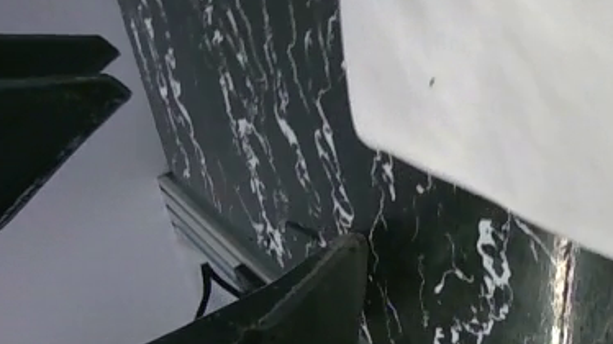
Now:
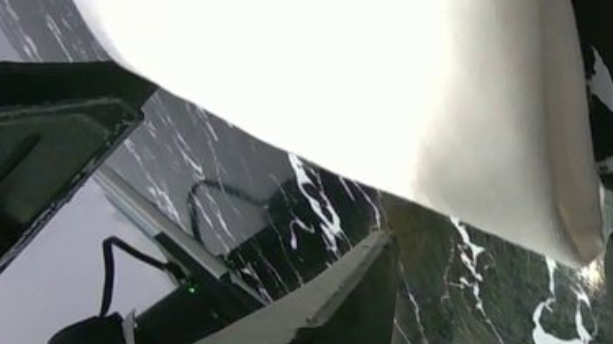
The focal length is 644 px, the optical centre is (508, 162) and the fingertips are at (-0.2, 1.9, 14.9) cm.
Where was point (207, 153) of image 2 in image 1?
[371, 206]
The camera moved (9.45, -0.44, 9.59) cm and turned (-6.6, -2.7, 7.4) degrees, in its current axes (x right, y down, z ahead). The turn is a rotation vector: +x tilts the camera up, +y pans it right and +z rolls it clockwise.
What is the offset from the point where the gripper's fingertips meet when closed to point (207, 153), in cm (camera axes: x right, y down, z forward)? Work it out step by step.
Match in image 1: (371, 206)
Lens distortion: small
Corrected for the turn = (371, 206) rotated by (6.6, 2.7, -7.4) degrees = (405, 147)
Parallax in x = 405 - 207 = 198 px
Pixels from centre = 405 - 508 = -103 px
Depth = (focal length * move right - pixels from centre * move ahead) / parallax = (644 * 9.45 - (-103) * 9.59) / 198 = (6085.8 - (-987.77)) / 198 = 7073.57 / 198 = 35.7 cm
Right of the camera ~ -16.9 cm
Down from the camera ~ -0.5 cm
Offset = (right, down, depth) - fingertips = (-16.9, -0.5, 35.7) - (-0.2, 1.9, 14.9) = (-16.7, -2.4, 20.8) cm
Between the fingers? no
